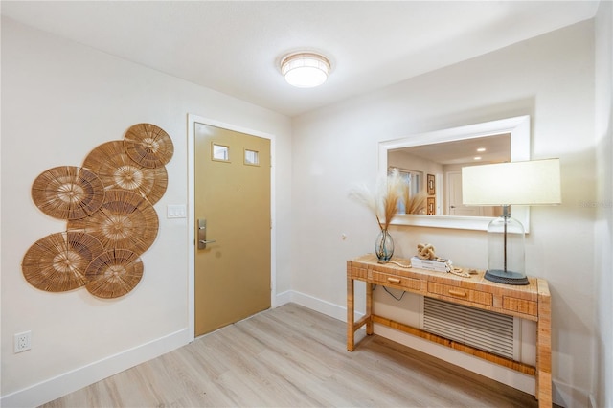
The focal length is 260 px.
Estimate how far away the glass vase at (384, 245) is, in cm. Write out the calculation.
Edge pixels: (384, 230), (384, 261)
Real size ≈ 27.3 cm
Apparent size = 261 − 230 = 31 px
Depth = focal length × real size / apparent size = 260 × 27.3 / 31 = 229.0 cm
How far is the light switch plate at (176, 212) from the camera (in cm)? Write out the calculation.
Edge pixels: (166, 211), (186, 211)
Real size ≈ 17.6 cm
Apparent size = 186 − 166 = 20 px
Depth = focal length × real size / apparent size = 260 × 17.6 / 20 = 228.8 cm
